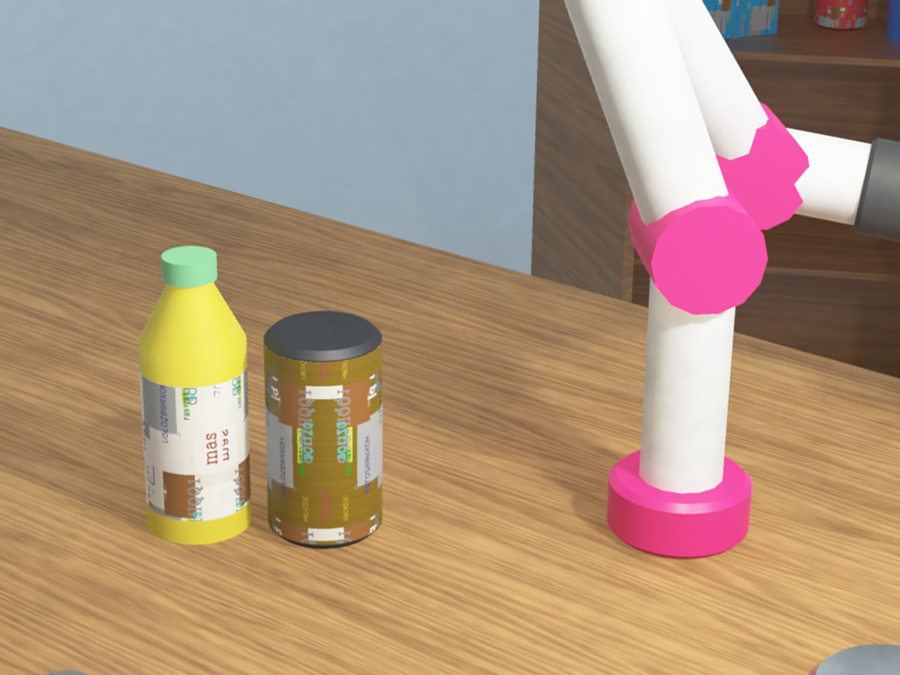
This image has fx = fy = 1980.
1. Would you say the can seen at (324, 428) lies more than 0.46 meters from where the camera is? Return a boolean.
true
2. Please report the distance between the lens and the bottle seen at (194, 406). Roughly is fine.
Approximately 1.09 meters.
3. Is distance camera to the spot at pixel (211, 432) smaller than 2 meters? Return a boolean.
true
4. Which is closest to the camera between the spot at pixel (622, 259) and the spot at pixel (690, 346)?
The nearer one is the spot at pixel (690, 346).
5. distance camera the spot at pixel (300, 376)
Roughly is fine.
Roughly 1.08 meters.
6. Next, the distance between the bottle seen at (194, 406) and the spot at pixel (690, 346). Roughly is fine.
They're about 0.27 meters apart.
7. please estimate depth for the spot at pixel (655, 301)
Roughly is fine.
1.08 meters, roughly.
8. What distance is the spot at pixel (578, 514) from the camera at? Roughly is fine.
Roughly 1.17 meters from the viewpoint.
